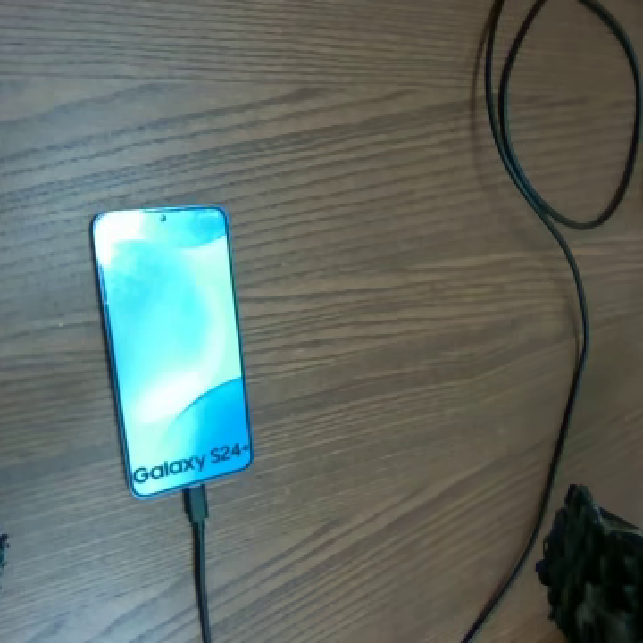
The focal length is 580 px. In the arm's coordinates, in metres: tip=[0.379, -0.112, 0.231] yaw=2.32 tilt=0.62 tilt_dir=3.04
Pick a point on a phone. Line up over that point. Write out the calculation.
Phone: at (161, 247)
Going straight down, the gripper lands at: (66, 360)
Offset right in the picture ≈ 0.049 m
Offset up in the picture ≈ 0.061 m
Picture right, in the arm's axes = (cos(yaw), sin(yaw)) = (cos(2.32), sin(2.32)) = (-0.681, 0.732)
Picture up, in the arm's axes = (-sin(yaw), cos(yaw)) = (-0.732, -0.681)
Move = offset right · picture right + offset up · picture up = 0.049 · (-0.681, 0.732) + 0.061 · (-0.732, -0.681) = (-0.078, -0.006) m
Goal = tip + move = (0.379, -0.112) + (-0.078, -0.006) = (0.301, -0.118) m
Distance to move = √((-0.078)² + (-0.006)²) = 0.078 m
Lined up already (within 0.02 m)? 0.078 ≥ 0.02, so no
